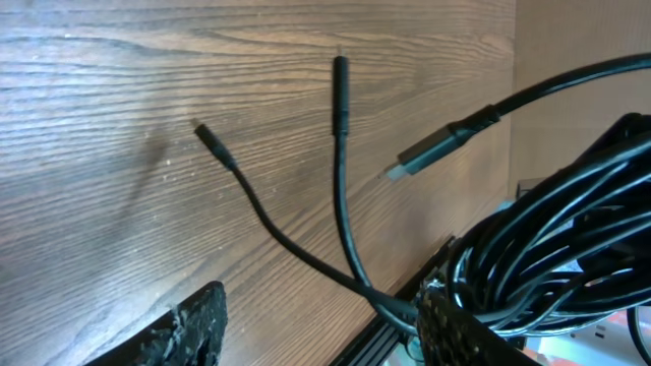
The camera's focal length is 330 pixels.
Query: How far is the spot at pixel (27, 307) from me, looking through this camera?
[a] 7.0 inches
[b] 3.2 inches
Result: a
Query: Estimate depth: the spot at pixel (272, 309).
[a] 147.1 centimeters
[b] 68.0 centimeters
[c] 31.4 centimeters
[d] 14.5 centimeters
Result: c
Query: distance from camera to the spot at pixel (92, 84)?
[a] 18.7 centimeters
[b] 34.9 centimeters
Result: a
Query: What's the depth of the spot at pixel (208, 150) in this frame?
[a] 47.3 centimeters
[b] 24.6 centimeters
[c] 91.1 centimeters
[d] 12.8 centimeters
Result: b
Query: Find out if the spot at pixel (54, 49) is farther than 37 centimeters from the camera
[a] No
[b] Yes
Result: a
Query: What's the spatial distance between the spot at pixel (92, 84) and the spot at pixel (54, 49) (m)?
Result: 0.023 meters
